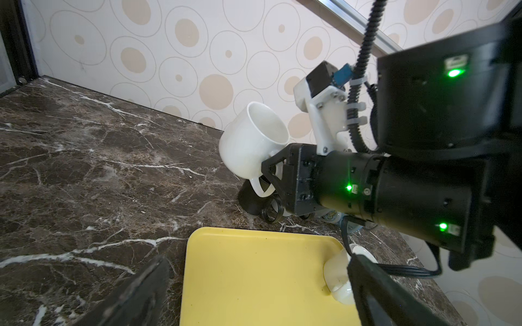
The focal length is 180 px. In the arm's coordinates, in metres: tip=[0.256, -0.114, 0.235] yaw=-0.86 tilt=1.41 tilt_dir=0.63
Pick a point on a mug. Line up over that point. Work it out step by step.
Mug: at (248, 144)
Spot straight below the gripper: below the picture
Error right in the picture ≈ 0.006 m
Error up in the picture ≈ 0.177 m
Picture right, in the arm's axes = (cos(yaw), sin(yaw)) = (cos(-0.86), sin(-0.86)) = (0.652, -0.758)
Picture up, in the arm's axes = (-sin(yaw), cos(yaw)) = (0.758, 0.652)
Move = error right × picture right + error up × picture up = 0.006 × (0.652, -0.758) + 0.177 × (0.758, 0.652) = (0.138, 0.111) m
Goal = tip + move = (0.256, -0.114) + (0.138, 0.111) = (0.394, -0.003) m
Length of the move = √(0.138² + 0.111²) = 0.177 m
Lined up before moving (within 0.02 m)? 0.177 ≥ 0.02, so no
